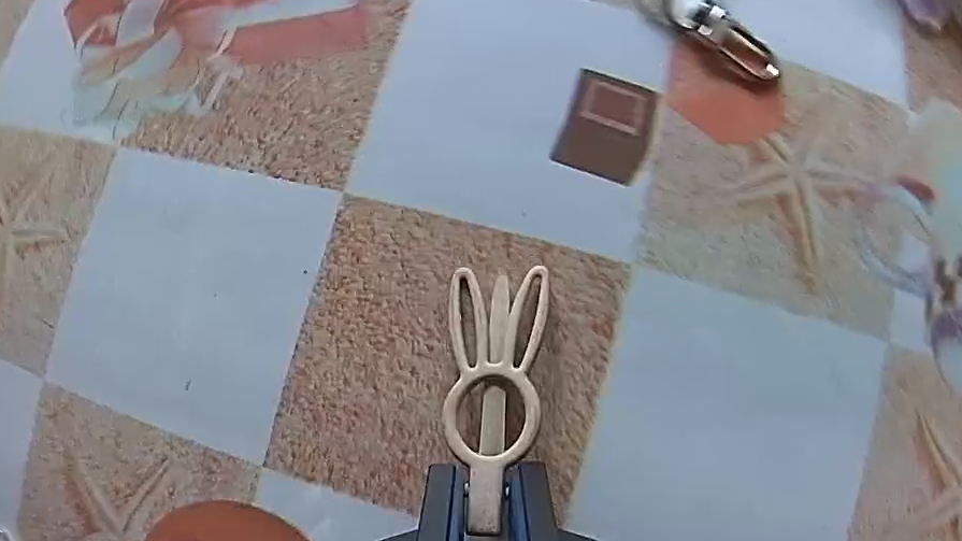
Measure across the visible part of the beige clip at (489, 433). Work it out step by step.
Physical size ≈ 5.4 cm
Edge pixels: (483, 535), (500, 274)
Size in the image = √((500 − 483)² + (535 − 274)²) = 262 px
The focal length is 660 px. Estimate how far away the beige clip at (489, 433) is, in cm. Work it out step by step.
Depth = focal length × physical size ÷ size in the image = 660 × 5.4 ÷ 262 = 13.6 cm
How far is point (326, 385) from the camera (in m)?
0.14
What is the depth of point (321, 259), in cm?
14.3
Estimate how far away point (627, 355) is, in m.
0.14
